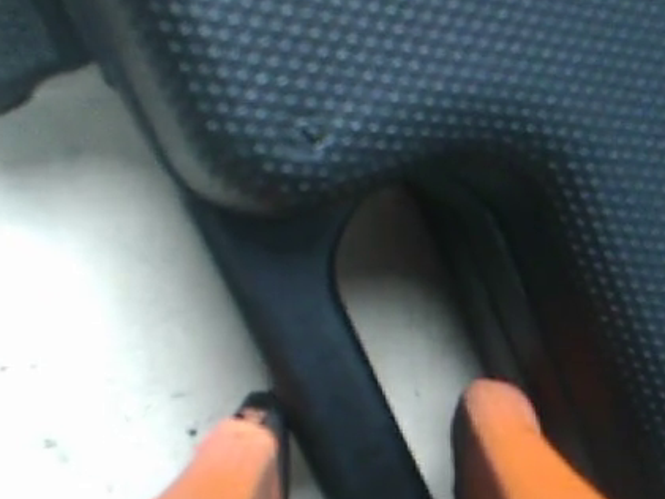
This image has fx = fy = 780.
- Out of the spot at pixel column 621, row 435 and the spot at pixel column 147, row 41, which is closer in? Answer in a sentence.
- Of the spot at pixel column 621, row 435 and the spot at pixel column 147, row 41, the lower depth value goes to the spot at pixel column 147, row 41.
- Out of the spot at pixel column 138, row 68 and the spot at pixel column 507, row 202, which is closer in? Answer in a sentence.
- Of the spot at pixel column 138, row 68 and the spot at pixel column 507, row 202, the lower depth value goes to the spot at pixel column 138, row 68.
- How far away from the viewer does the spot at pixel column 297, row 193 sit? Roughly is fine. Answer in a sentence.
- The spot at pixel column 297, row 193 has a depth from the camera of 10 cm.
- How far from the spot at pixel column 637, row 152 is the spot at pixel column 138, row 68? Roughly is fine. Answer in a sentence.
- Going straight from the spot at pixel column 138, row 68 to the spot at pixel column 637, row 152 covers 7 cm.
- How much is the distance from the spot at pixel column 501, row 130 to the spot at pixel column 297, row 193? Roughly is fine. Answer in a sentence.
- The Euclidean distance from the spot at pixel column 501, row 130 to the spot at pixel column 297, row 193 measures 3 cm.
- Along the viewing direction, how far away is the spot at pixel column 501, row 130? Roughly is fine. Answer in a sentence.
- The spot at pixel column 501, row 130 is at a depth of 10 cm.
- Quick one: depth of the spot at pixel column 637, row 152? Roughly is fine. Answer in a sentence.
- In camera coordinates, the spot at pixel column 637, row 152 has a depth of 11 cm.
